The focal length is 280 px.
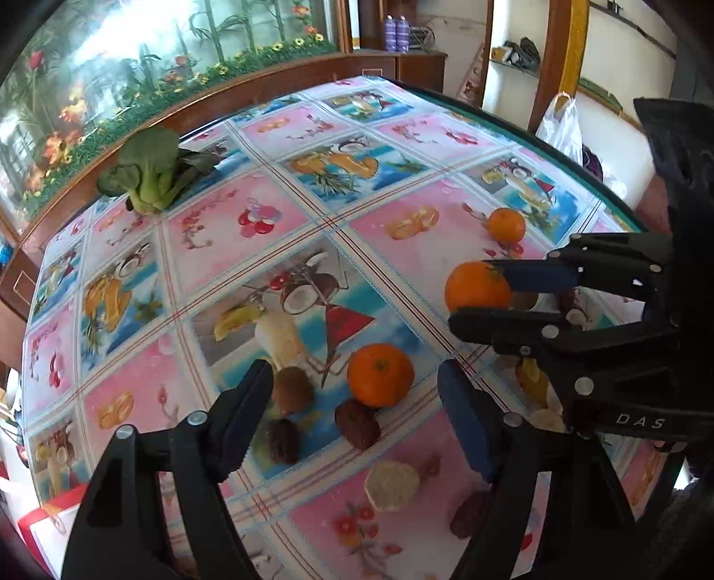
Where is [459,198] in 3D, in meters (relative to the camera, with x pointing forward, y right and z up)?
(0.235, 0.099, 0.091)

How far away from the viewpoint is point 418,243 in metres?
0.205

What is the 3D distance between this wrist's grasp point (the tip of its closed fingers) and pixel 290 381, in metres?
0.033

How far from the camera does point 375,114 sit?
1.179ft

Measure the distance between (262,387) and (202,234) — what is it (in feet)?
0.628

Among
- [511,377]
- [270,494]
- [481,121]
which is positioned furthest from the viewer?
[481,121]

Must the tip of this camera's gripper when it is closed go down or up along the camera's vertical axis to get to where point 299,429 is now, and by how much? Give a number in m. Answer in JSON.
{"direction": "down", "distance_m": 0.040}

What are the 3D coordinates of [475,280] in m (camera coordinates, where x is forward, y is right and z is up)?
(0.121, 0.057, 0.006)

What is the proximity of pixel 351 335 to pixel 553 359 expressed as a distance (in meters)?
0.115

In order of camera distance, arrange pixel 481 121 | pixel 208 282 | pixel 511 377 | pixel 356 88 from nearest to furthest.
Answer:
pixel 511 377
pixel 208 282
pixel 481 121
pixel 356 88

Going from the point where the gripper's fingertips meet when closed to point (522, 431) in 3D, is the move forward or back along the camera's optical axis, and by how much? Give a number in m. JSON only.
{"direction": "back", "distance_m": 0.068}

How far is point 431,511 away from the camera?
0.107 metres

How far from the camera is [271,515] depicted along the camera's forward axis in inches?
4.25

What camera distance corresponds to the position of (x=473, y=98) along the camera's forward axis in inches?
39.77

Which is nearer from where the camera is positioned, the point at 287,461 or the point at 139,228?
the point at 287,461

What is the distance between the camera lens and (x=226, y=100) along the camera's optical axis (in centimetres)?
81.5

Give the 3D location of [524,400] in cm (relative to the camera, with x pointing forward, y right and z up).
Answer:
(13.5, 10.3, -6.5)

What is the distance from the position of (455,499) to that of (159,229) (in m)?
0.350

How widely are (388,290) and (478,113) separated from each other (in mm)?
409

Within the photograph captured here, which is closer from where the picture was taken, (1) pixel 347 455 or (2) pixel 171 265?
(1) pixel 347 455

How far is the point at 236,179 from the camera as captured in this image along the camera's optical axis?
0.903 feet

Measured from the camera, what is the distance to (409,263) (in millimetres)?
195

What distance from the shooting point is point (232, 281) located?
0.637ft

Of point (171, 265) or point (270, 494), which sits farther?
point (171, 265)

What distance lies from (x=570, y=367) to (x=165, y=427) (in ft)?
0.717

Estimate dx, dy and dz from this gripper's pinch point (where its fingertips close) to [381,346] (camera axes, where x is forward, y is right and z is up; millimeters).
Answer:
(3, 14, 9)

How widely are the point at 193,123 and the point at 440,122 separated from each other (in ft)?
3.232
